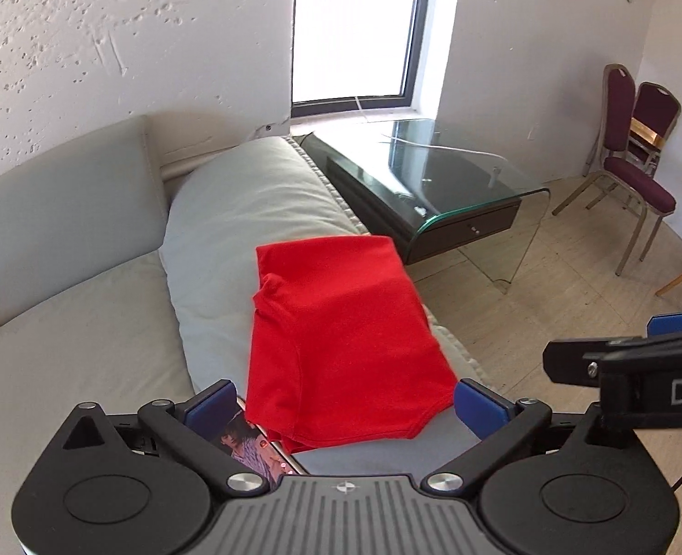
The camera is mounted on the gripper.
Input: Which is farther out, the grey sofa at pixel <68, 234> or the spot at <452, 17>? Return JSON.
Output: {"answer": "spot at <452, 17>"}
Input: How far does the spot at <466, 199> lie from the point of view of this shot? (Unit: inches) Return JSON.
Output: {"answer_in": 26.8}
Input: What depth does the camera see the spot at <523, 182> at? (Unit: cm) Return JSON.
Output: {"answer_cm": 76.7}
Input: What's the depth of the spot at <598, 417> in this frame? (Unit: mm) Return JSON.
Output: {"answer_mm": 73}
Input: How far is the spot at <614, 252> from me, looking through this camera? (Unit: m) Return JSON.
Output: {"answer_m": 1.299}
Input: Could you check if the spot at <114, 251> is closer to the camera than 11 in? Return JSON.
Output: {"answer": false}
